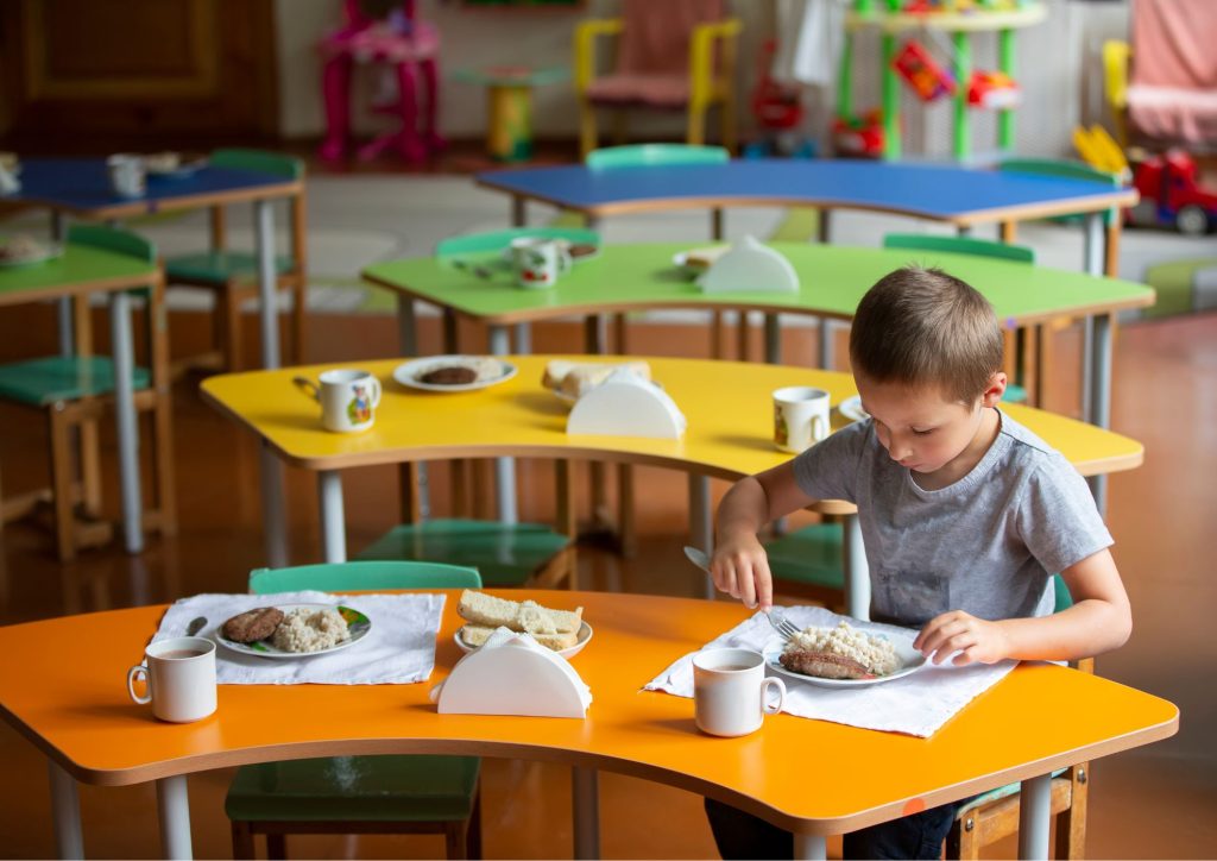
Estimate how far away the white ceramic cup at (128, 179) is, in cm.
450.8
